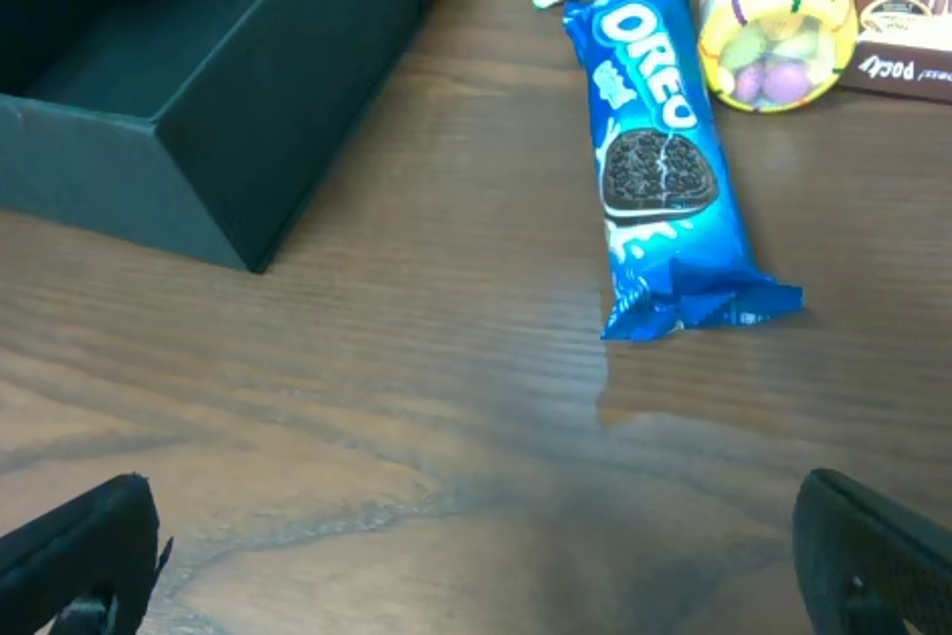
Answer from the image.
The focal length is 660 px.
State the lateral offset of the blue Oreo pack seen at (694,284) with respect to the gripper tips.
6.8 centimeters right.
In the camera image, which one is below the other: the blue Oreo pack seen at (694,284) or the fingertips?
The fingertips.
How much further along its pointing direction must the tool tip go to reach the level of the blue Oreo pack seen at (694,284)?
Approx. 10.7 centimeters.
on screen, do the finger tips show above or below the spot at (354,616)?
Above.
